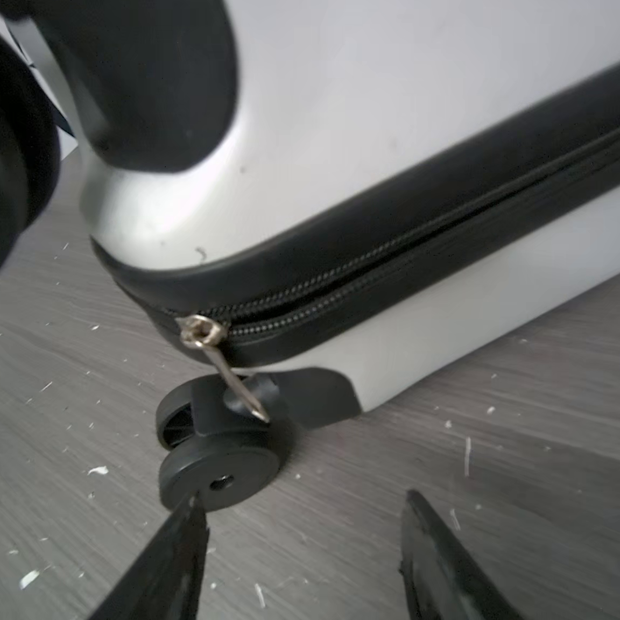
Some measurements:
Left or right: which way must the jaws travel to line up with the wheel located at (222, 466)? To center on the wheel located at (222, 466), the arm must translate left.
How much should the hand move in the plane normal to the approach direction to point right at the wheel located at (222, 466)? The in-plane displacement from the gripper axis to the wheel located at (222, 466) amounts to 3.7 cm to the left and 4.8 cm down.
